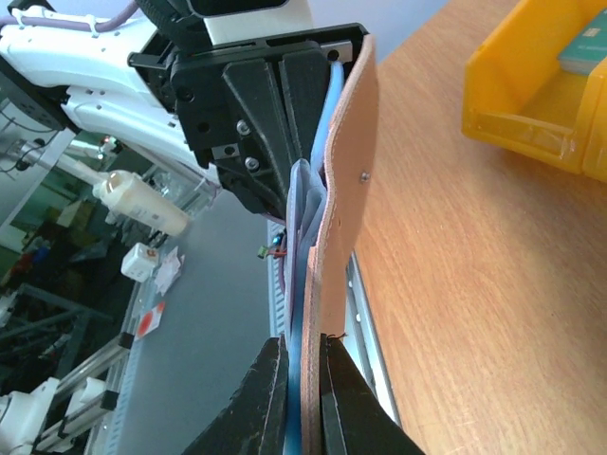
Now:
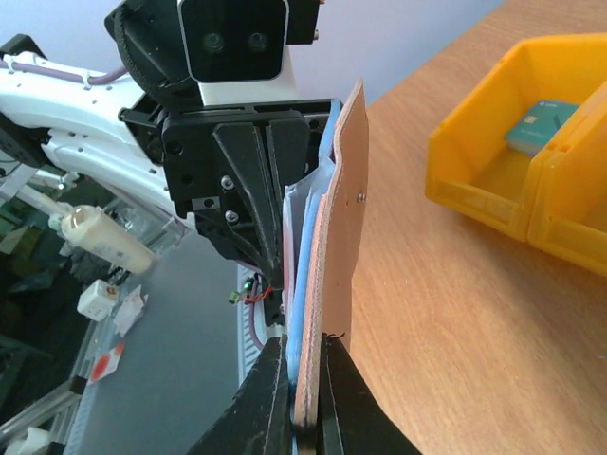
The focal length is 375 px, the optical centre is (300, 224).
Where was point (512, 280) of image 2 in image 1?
[563, 218]
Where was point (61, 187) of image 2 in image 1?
[100, 157]
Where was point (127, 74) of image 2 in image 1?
[135, 14]
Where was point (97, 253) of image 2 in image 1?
[134, 217]
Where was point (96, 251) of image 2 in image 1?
[133, 215]
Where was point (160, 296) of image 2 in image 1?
[196, 256]
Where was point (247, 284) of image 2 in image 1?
[276, 239]
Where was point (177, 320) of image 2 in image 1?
[212, 278]
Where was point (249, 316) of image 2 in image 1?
[279, 270]
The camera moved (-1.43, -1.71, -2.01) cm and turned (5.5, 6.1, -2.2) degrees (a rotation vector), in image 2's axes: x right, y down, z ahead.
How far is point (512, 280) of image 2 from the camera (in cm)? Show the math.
In image 1: (563, 218)
Lens distortion: small
Corrected for the turn = (563, 218) rotated by (-5.5, -6.1, 2.2) degrees = (508, 262)
Shift in y = 262 - 280 = -18 px
Pixels from centre = 262 - 224 = 38 px
Depth = (focal length * move down - pixels from centre * move ahead) / shift = (375 * (-1.71) - 38 * (-2.01)) / (-18) = (-641.25 - (-76.38)) / (-18) = -564.87 / (-18) = 31.4 cm
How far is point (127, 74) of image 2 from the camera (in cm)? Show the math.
In image 1: (135, 14)
Lens distortion: small
Corrected for the turn = (135, 14) rotated by (-5.5, -6.1, 2.2) degrees = (102, 43)
Shift in y = 43 - 74 = -31 px
Pixels from centre = 43 - 224 = -181 px
Depth = (focal length * move down - pixels from centre * move ahead) / shift = (375 * (-1.71) - (-181) * (-2.01)) / (-31) = (-641.25 - 363.81) / (-31) = -1005.06 / (-31) = 32.4 cm
